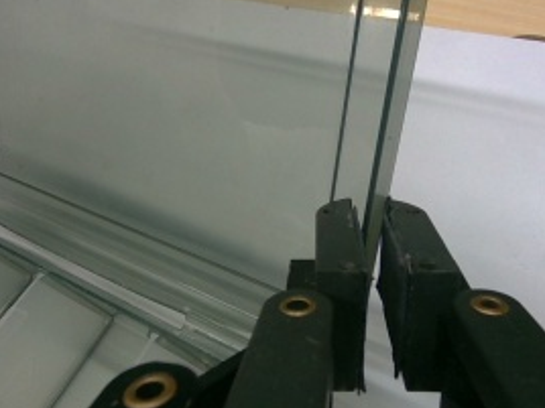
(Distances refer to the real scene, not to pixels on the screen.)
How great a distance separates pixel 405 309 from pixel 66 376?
0.14m

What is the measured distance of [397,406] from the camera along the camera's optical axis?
0.14 meters

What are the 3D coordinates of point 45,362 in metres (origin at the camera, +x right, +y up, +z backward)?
(-0.082, -0.058, -0.171)

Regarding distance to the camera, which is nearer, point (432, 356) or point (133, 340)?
point (432, 356)

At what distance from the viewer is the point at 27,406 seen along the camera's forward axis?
164 mm

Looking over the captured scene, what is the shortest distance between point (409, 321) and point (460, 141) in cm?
13.8

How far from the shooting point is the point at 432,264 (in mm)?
73

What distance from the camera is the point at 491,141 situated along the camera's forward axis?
183 millimetres

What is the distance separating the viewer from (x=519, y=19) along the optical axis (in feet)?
0.84

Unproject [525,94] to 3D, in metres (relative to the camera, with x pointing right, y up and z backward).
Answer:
(0.117, 0.051, -0.192)

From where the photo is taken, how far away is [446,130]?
7.58 inches

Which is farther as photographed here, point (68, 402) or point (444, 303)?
point (68, 402)

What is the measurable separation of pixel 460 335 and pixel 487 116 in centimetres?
15.7

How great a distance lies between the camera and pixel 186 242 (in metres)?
0.17

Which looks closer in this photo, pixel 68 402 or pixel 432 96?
pixel 68 402

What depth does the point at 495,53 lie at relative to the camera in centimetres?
21.1

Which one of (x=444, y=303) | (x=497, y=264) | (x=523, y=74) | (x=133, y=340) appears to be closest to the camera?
(x=444, y=303)

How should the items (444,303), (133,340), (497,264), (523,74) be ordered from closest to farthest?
(444,303) → (497,264) → (133,340) → (523,74)

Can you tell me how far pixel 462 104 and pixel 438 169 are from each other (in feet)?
0.13

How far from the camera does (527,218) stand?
15.9 cm

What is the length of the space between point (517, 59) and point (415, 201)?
0.322ft

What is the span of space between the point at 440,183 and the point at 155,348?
0.423 ft

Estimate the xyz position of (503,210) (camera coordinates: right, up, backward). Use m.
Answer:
(0.091, -0.002, -0.164)
